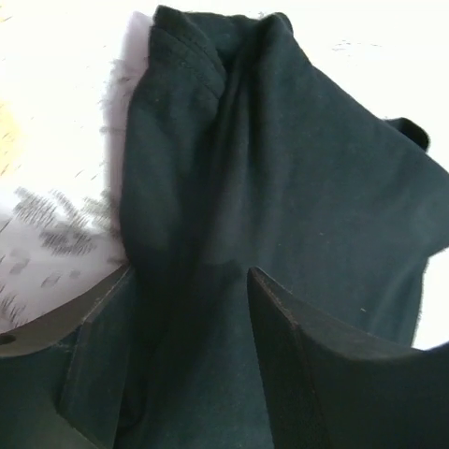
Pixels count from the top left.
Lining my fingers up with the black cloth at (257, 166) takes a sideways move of 2.9 centimetres to the right.
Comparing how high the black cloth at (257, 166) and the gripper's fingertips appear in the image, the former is higher.
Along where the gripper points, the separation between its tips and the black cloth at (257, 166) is 3.9 centimetres.
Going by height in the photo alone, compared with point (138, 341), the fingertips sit higher.
